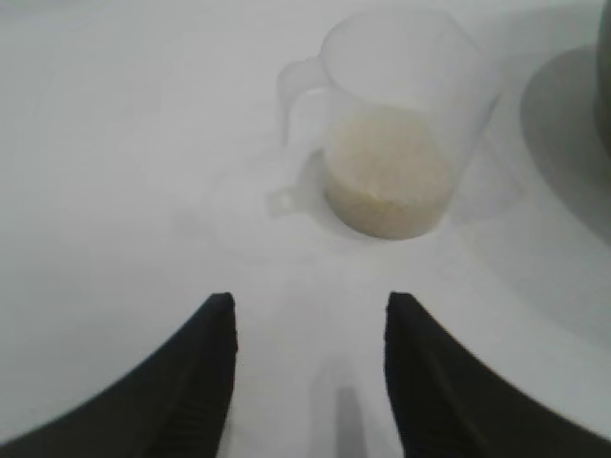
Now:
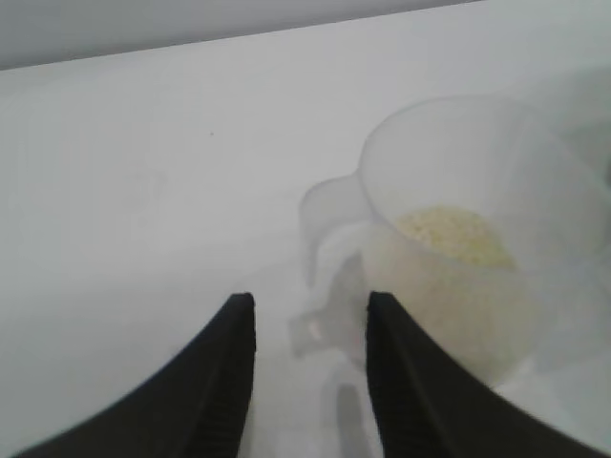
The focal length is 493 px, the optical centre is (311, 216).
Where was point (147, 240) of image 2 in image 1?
[147, 138]
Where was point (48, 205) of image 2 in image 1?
[58, 111]
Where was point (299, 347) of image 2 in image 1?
[275, 212]
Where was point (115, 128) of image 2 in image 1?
[110, 50]
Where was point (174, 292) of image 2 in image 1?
[173, 175]
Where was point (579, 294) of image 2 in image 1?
[491, 175]
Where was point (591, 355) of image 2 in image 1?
[495, 215]
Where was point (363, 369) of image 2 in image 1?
[325, 226]
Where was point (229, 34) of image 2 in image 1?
out of view
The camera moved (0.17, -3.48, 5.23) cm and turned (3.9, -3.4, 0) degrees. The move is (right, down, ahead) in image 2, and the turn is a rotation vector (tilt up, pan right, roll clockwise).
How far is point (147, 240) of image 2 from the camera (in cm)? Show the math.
Same point in image 1: (147, 138)
Lens distortion: small
Without the rotation = (147, 138) rotated by (-3.9, 3.4, 0) degrees = (180, 173)
Disparity in y = 173 − 240 = -67 px
Pixels from centre = 173 − 216 = -43 px
Depth = (focal length × move down − pixels from centre × move ahead) ÷ disparity = (493 × (-3.48) − (-43) × 5.23) ÷ (-67) = (-1715.64 − (-224.89)) ÷ (-67) = -1490.75 ÷ (-67) = 22.2 cm
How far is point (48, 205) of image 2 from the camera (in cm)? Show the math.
Same point in image 1: (58, 111)
Lens distortion: small
Without the rotation = (58, 111) rotated by (-3.9, 3.4, 0) degrees = (97, 148)
Disparity in y = 148 − 205 = -57 px
Pixels from centre = 148 − 216 = -68 px
Depth = (focal length × move down − pixels from centre × move ahead) ÷ disparity = (493 × (-3.48) − (-68) × 5.23) ÷ (-57) = (-1715.64 − (-355.64)) ÷ (-57) = -1360 ÷ (-57) = 23.9 cm
